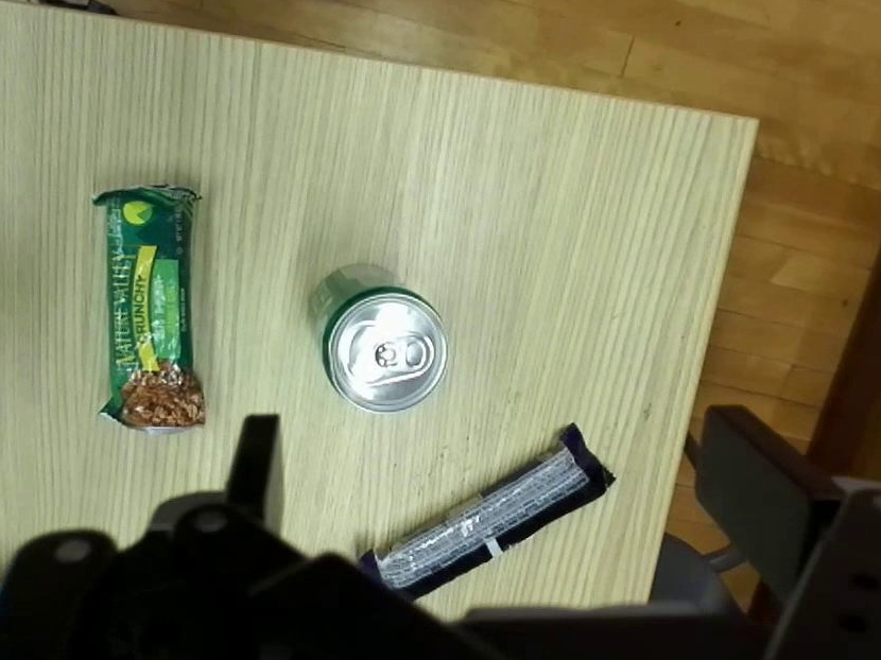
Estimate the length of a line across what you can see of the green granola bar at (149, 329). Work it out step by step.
True size ≈ 12.7 cm
Edge pixels: (145, 187), (152, 429)
Apparent size = sqrt((152 - 145)^2 + (429 - 187)^2) = 242 px
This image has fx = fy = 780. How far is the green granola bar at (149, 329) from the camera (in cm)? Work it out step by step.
Distance = focal length * true size / apparent size = 780 * 12.7 / 242 = 40.9 cm
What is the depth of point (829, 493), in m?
0.124
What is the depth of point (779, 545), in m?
0.131
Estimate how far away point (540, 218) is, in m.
0.432
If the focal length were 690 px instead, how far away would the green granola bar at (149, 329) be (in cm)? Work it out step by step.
Distance = focal length * true size / apparent size = 690 * 12.7 / 242 = 36.2 cm
